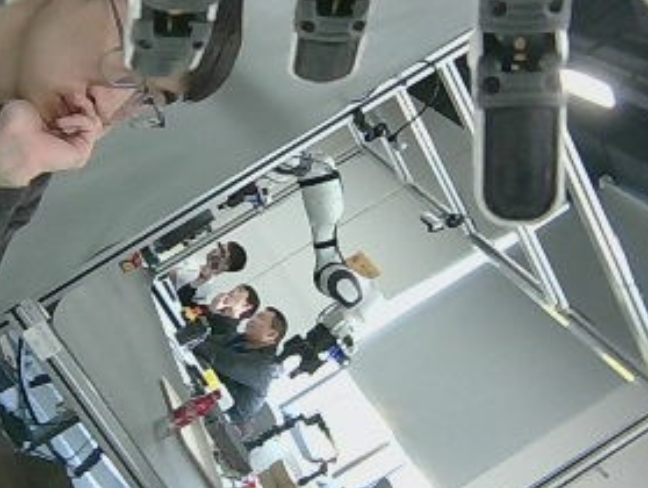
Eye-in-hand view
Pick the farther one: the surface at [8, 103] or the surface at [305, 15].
Probably the surface at [8, 103].
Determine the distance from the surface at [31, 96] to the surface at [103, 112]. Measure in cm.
roughly 7.3cm
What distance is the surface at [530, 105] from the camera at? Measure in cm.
That's 20.3cm.
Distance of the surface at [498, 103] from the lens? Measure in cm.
It's about 20.5cm away.
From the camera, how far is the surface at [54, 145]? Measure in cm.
Estimated at 101.2cm.
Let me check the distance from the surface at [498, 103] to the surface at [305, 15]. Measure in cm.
Best guess: 4.6cm.
